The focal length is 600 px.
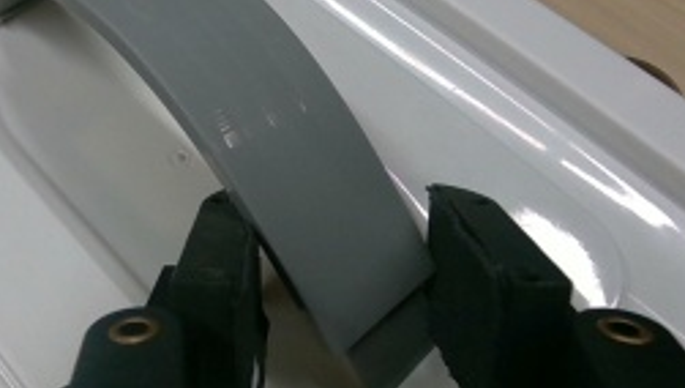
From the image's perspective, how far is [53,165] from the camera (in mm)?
178

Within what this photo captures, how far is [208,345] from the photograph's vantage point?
73mm

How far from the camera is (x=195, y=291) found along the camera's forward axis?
2.86 inches

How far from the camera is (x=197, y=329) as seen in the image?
7.3 cm

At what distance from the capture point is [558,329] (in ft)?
0.254

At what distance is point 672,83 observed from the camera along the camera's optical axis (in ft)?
0.983

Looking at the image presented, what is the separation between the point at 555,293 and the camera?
3.03 inches

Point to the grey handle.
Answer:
[236, 72]

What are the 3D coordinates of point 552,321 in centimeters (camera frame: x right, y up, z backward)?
(2.6, -1.6, -7.7)

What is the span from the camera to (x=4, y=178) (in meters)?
0.176
